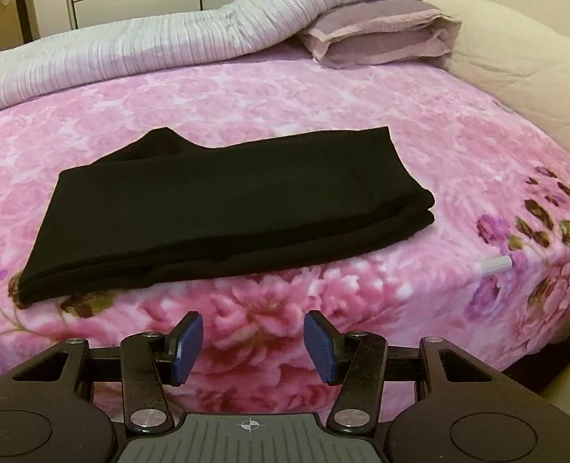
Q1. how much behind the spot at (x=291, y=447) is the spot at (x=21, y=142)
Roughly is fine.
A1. 52 centimeters.

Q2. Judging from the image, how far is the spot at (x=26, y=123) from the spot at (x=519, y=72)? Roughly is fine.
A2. 125 centimeters.

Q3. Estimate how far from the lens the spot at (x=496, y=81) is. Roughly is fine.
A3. 75 centimeters.

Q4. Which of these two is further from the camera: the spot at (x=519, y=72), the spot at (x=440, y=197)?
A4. The spot at (x=519, y=72).

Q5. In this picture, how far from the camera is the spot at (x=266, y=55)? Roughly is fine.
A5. 94 centimeters.

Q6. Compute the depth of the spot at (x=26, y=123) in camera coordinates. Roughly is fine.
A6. 64 centimeters.

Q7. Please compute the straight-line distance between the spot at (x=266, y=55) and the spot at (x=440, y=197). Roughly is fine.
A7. 74 centimeters.

